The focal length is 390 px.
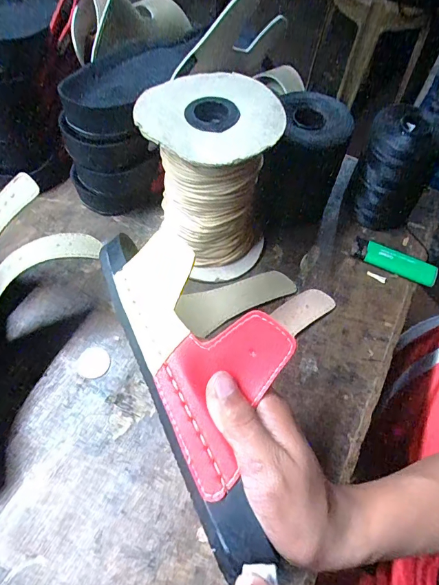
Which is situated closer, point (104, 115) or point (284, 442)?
point (284, 442)

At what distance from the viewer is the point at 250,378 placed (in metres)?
0.229

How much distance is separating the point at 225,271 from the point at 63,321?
0.151 meters

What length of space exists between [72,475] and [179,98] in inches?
11.08

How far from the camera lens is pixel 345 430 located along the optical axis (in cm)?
30.3

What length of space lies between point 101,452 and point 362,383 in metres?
0.212

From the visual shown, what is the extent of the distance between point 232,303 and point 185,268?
127 mm

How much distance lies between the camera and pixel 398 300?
1.197 feet

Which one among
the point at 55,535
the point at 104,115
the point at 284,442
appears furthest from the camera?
the point at 104,115

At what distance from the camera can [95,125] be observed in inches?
12.58

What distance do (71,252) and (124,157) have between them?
0.347 ft

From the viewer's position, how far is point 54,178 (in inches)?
16.33

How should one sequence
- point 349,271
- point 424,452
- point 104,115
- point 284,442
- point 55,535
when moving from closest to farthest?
point 284,442, point 55,535, point 104,115, point 349,271, point 424,452

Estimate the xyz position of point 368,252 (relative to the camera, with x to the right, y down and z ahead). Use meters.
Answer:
(0.144, -0.039, 0.381)

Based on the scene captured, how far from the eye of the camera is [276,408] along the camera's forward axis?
0.228m

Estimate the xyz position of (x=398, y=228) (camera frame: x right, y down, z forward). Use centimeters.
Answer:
(18.1, -6.4, 39.7)

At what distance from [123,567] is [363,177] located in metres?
0.362

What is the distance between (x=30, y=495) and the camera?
0.273 metres

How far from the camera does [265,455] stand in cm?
20.7

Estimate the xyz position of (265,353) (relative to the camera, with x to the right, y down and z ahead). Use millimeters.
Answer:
(27, 35, 227)

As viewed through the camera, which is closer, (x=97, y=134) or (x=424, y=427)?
(x=97, y=134)

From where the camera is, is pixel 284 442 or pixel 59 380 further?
pixel 59 380

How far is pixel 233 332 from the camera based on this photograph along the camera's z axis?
0.228m
